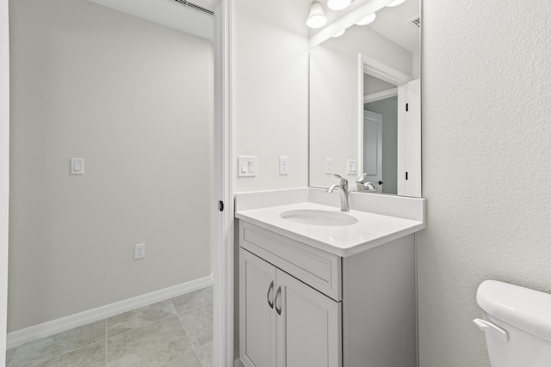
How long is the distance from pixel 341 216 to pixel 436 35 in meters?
0.88

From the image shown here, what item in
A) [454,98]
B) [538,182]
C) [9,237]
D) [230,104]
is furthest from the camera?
[9,237]

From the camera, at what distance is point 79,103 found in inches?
68.9

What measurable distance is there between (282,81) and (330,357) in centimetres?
139

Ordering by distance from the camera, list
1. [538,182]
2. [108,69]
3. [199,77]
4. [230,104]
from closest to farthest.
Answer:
1. [538,182]
2. [230,104]
3. [108,69]
4. [199,77]

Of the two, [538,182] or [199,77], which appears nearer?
[538,182]

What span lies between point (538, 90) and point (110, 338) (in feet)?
8.03

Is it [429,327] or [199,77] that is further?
[199,77]

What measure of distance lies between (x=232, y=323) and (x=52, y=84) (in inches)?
75.0

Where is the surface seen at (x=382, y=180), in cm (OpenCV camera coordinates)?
(55, -2, 127)

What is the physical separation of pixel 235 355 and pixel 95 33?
233 cm

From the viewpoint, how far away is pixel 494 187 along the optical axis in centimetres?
88

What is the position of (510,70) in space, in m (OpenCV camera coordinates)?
(0.79, -0.38, 0.84)

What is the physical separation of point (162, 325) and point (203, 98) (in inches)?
73.4

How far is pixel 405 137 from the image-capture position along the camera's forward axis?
1.16m

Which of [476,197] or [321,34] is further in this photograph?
[321,34]

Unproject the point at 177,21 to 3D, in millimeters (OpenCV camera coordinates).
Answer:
(-791, -1317, 2014)

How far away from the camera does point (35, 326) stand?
161 centimetres

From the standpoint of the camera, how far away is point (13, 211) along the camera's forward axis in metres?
1.54

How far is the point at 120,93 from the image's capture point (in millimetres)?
1896

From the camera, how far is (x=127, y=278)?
196cm

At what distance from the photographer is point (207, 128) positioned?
7.56 feet

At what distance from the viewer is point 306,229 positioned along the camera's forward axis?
0.97m
